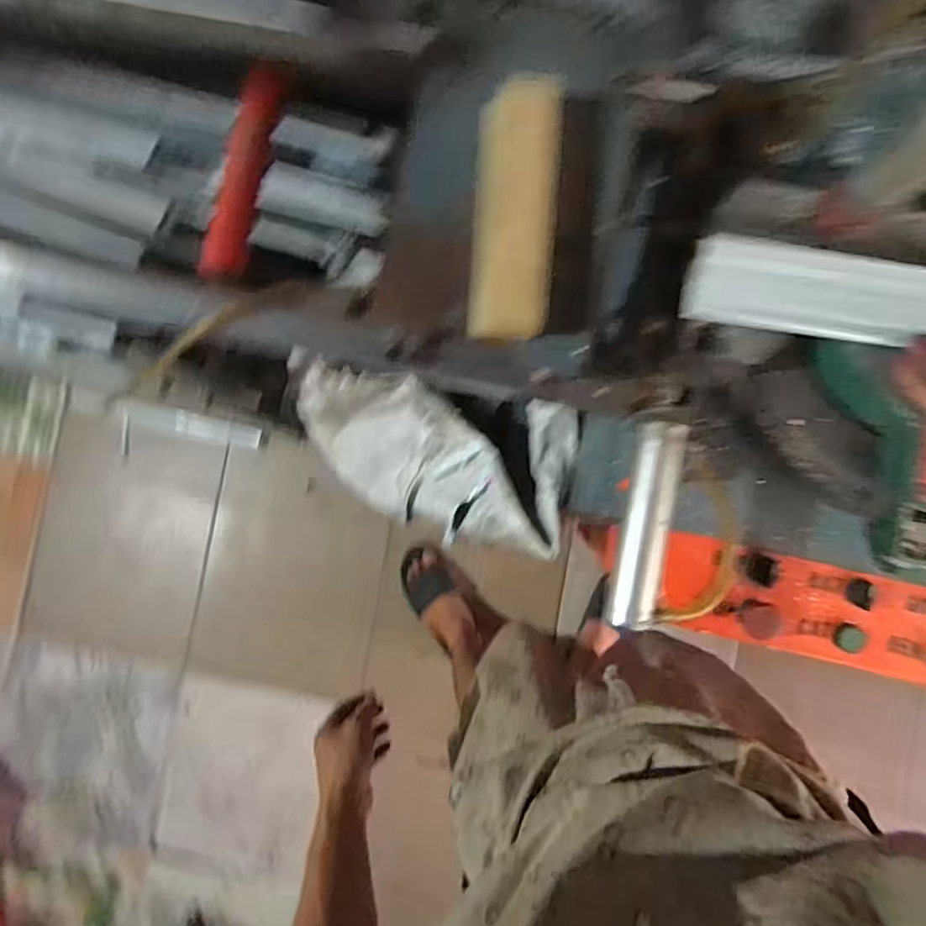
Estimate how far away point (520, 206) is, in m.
0.464
